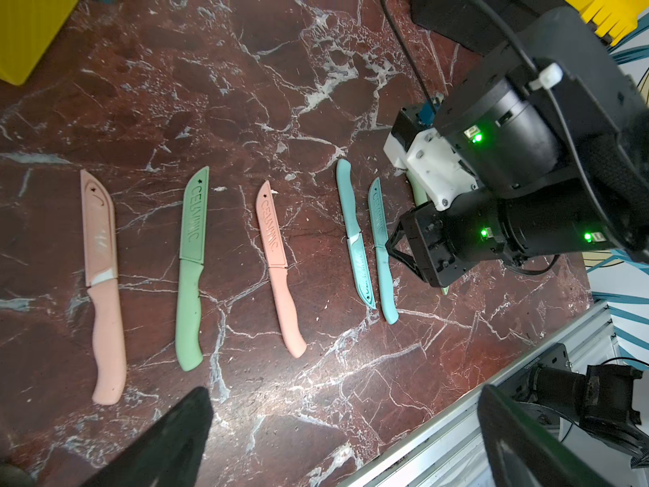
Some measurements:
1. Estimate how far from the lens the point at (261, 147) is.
11.7 inches.
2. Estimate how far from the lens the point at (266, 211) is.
11.3 inches.
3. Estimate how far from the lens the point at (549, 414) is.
15.3 inches.
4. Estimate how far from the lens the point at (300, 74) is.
12.9 inches.
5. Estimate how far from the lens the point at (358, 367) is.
12.3 inches.
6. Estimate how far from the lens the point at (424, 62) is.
16.4 inches.
